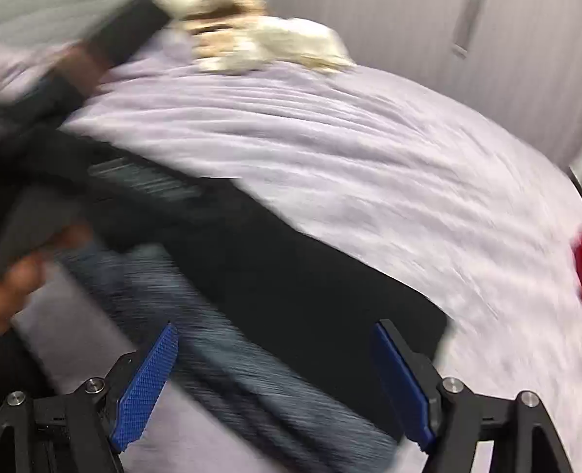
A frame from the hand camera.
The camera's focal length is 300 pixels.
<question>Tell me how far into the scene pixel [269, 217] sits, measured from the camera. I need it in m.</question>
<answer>0.311</answer>
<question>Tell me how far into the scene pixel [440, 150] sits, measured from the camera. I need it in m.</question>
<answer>0.622</answer>
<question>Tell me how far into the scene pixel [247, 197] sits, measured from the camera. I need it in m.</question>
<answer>0.333</answer>
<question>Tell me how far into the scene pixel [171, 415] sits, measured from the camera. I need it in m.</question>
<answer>0.165</answer>
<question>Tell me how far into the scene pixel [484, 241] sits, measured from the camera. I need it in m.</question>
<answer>0.379</answer>
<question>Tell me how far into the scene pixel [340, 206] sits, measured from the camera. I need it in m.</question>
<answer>0.377</answer>
